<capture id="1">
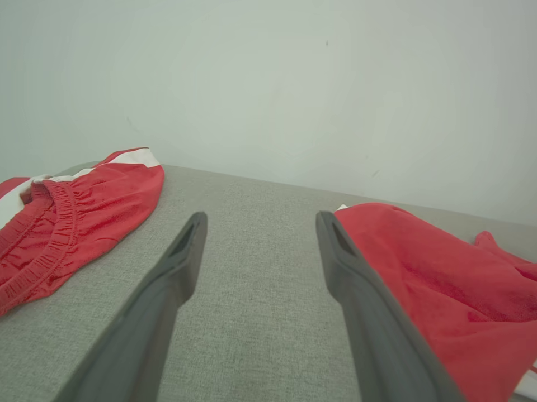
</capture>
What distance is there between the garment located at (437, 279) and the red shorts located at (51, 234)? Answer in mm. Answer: They're about 384 mm apart.
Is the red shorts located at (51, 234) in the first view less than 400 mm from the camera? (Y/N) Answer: Y
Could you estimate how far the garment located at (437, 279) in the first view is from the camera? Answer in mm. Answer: Roughly 270 mm.
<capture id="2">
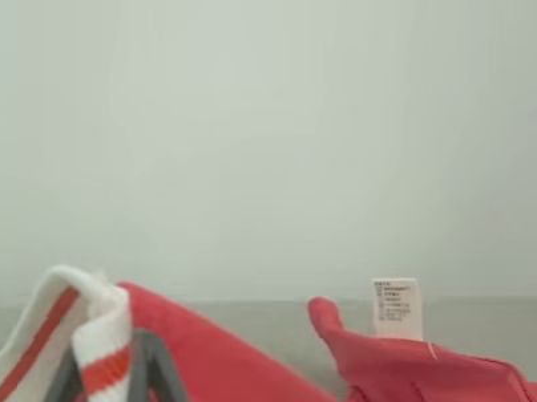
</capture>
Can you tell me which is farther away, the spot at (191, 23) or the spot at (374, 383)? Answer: The spot at (191, 23), by depth.
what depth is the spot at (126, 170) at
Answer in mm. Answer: About 612 mm from the camera.
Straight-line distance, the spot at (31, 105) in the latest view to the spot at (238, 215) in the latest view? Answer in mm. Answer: About 237 mm apart.
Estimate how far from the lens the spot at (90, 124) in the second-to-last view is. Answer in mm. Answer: The camera is 637 mm from the spot at (90, 124) in the second-to-last view.
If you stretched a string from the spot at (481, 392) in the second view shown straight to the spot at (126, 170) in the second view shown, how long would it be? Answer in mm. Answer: Estimated: 382 mm.
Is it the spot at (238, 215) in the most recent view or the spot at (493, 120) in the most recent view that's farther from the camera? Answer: The spot at (493, 120) in the most recent view.
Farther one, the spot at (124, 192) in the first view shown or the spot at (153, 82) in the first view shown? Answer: The spot at (153, 82) in the first view shown is further away.
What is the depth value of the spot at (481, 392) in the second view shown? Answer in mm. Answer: Approximately 337 mm.
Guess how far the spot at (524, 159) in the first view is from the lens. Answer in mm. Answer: About 639 mm.
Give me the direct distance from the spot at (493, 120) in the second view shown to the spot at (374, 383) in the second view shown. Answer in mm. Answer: Around 501 mm, point to point.
